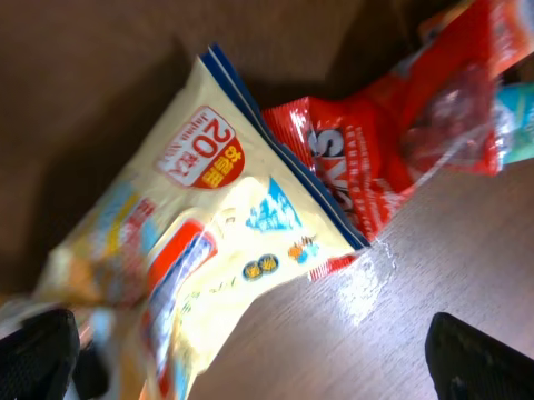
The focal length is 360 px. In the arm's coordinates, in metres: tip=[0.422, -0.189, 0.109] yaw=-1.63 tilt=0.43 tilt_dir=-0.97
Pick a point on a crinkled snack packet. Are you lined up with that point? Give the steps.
Crinkled snack packet: at (215, 221)
Spot straight below the gripper: (198, 254)
Error right in the image ≈ 0.008 m
Error up in the image ≈ 0.014 m
Image right, in the arm's axes = (cos(yaw), sin(yaw)) = (cos(-1.63), sin(-1.63)) = (-0.059, -0.998)
Image up, in the arm's axes = (-sin(yaw), cos(yaw)) = (0.998, -0.059)
Move = error right * image right + error up * image up = 0.008 * (-0.059, -0.998) + 0.014 * (0.998, -0.059) = (0.013, -0.009) m
New position = tip + move = (0.422, -0.189) + (0.013, -0.009) = (0.435, -0.198) m
Distance to move = sqrt(0.013^2 + (-0.009)^2) = 0.016 m
Lined up (within 0.02 m)? 0.016 < 0.02, so yes
